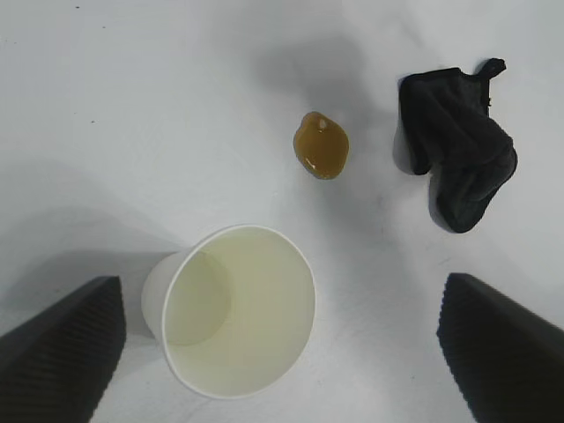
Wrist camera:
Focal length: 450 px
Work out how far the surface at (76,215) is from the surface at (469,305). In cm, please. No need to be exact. ~19 cm
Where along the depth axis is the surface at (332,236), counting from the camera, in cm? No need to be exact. ~31 cm
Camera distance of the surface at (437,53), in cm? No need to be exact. ~39 cm
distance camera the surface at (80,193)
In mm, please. ~229 mm
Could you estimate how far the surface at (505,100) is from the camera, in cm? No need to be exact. ~42 cm
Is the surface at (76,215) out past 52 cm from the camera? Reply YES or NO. NO
